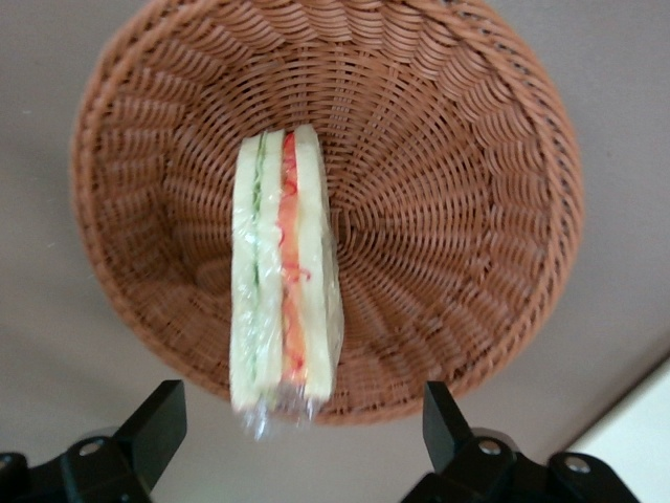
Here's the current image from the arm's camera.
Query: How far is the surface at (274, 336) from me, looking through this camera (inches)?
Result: 7.8 inches
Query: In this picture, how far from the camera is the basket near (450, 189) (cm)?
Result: 26.5 centimeters
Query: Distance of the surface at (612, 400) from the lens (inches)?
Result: 13.6 inches
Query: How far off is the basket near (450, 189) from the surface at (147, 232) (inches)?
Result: 8.2 inches
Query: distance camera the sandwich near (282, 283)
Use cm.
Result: 20.6 centimeters
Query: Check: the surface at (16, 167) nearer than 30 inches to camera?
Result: yes
